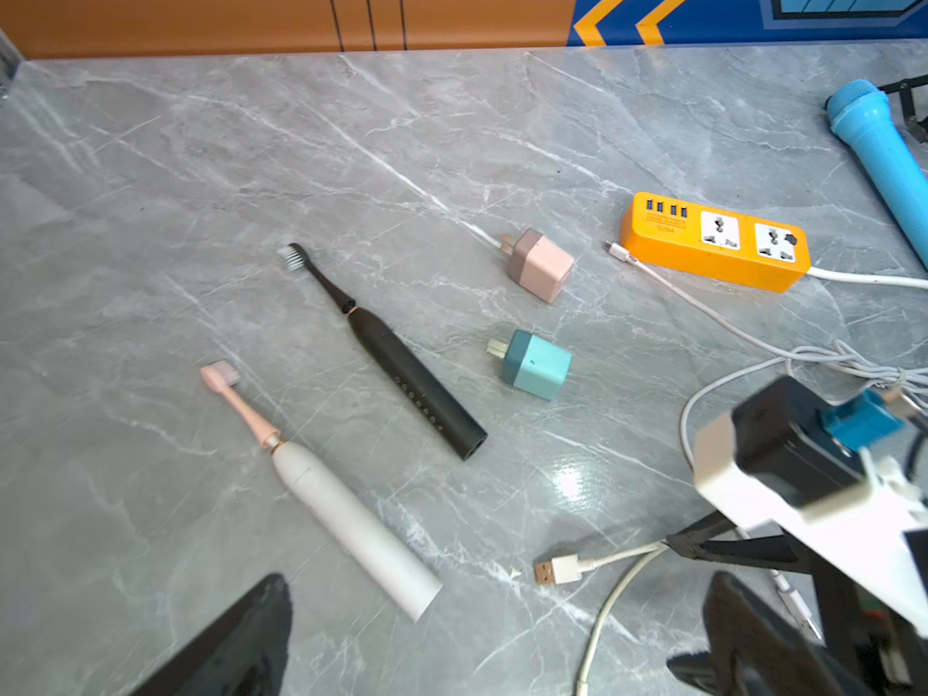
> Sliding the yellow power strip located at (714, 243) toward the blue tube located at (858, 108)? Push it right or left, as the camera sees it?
right
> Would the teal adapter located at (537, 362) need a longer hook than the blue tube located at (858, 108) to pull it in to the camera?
no
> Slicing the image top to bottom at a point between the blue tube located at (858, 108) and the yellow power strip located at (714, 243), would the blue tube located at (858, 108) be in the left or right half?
right
